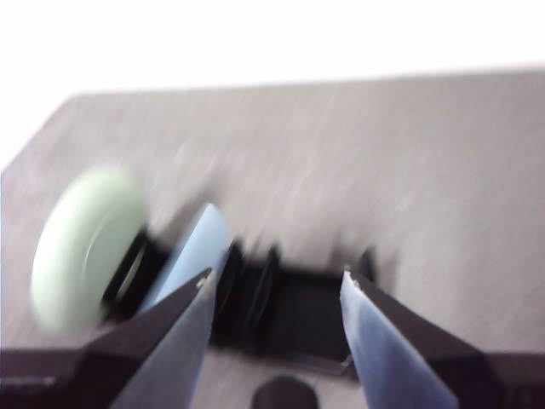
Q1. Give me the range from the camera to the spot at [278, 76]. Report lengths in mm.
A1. 765 mm

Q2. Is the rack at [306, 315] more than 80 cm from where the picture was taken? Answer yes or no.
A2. no

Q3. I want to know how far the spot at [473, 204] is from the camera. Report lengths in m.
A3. 0.492 m

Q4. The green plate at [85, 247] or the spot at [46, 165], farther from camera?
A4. the spot at [46, 165]

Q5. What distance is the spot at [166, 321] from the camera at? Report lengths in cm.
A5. 9.1 cm

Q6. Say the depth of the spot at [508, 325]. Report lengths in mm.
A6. 396 mm

